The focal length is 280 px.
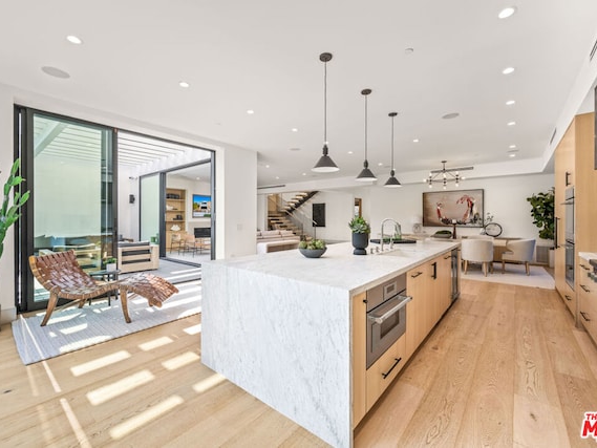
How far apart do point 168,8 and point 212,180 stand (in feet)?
12.4

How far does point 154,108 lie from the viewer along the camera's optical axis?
3.87 meters

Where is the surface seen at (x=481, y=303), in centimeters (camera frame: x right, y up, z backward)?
(262, -114, -400)

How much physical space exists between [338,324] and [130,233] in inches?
393

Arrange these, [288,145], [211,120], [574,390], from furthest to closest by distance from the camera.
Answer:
[288,145], [211,120], [574,390]

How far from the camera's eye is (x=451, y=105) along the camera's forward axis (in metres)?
3.79

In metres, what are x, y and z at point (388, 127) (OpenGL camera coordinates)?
(1.52, 1.63, -4.69)

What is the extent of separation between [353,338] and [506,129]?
17.1 ft

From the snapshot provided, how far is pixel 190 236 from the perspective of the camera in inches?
361

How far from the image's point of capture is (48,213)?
3.72 metres

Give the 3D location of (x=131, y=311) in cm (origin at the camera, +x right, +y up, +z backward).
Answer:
(-220, -115, -363)

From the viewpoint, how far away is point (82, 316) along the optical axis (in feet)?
11.2

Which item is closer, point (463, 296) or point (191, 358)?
point (191, 358)

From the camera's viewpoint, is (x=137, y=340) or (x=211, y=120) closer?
(x=137, y=340)

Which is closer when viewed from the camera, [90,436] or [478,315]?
[90,436]

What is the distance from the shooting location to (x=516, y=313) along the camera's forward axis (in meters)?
3.60

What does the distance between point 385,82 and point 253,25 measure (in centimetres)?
163

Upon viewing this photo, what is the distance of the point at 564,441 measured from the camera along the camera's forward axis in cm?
152

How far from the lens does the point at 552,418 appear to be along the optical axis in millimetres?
1690

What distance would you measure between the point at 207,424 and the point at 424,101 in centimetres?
409

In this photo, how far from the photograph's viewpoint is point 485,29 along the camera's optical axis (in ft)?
7.40

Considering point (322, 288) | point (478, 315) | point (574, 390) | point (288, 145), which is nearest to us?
point (322, 288)

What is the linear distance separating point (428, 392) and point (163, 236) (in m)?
8.02
